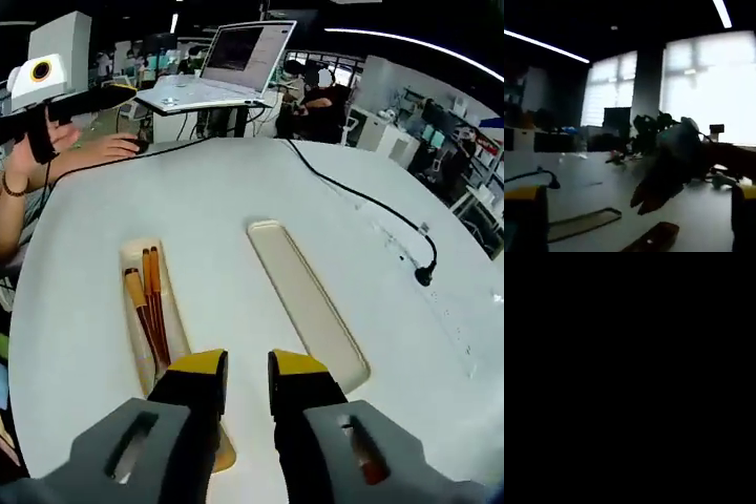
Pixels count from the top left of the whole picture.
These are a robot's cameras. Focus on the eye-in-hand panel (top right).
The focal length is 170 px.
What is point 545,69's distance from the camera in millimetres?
4621

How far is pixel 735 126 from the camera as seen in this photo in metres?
2.086

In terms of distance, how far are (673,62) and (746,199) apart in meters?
3.079

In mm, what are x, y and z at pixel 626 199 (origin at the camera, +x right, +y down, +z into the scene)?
(-16, 241, 522)

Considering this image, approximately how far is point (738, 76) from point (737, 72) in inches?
2.62

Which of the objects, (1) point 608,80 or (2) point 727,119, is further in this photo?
(1) point 608,80

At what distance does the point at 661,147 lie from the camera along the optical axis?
12.49 inches

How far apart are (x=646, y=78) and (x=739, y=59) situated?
5.724 ft

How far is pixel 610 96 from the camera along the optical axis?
379.7 cm

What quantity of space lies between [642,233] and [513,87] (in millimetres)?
5086

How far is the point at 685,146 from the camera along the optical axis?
0.287m

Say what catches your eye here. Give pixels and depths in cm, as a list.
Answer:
- tray (582, 223): 33.5 cm

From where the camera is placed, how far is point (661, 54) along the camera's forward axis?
9.674 ft

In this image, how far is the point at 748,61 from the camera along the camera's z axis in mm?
1938

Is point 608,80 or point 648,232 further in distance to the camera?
point 608,80

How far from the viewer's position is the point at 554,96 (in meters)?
4.903

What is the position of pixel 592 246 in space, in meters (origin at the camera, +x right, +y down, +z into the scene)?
(-0.073, 0.230, 0.255)

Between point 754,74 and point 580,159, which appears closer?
point 580,159
